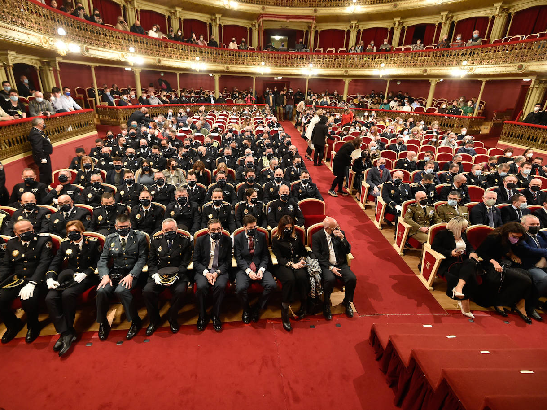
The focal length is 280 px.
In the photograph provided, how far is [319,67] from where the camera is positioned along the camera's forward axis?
1683 centimetres

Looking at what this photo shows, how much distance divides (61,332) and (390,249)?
4808 mm

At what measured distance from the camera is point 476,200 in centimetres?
572

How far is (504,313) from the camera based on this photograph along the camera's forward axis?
3612 mm

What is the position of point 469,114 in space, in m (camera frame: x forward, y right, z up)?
(12.64, 8.66, 4.04)

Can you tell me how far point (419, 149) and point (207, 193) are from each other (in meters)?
7.31

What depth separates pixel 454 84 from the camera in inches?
610

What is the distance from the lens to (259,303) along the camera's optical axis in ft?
11.5

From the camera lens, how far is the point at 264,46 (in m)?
19.8

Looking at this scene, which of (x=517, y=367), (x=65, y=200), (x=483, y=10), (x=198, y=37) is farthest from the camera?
(x=198, y=37)

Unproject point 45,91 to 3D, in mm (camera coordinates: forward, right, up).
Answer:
(10265, -8771, 4381)

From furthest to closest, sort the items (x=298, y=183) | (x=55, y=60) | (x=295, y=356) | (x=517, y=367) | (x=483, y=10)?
(x=483, y=10) → (x=55, y=60) → (x=298, y=183) → (x=295, y=356) → (x=517, y=367)

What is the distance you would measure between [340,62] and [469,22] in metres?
6.75

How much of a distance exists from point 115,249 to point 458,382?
3.49m

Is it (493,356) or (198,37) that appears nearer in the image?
(493,356)

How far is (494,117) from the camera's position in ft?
43.9

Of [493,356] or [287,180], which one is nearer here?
[493,356]

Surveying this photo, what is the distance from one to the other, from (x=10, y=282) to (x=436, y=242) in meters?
5.19

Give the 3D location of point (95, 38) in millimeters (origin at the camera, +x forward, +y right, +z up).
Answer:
(10100, -6711, 6267)

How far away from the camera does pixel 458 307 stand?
3.72 m

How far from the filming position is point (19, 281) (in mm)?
2962

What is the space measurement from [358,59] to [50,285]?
17.9 metres

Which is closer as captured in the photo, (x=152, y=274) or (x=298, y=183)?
(x=152, y=274)
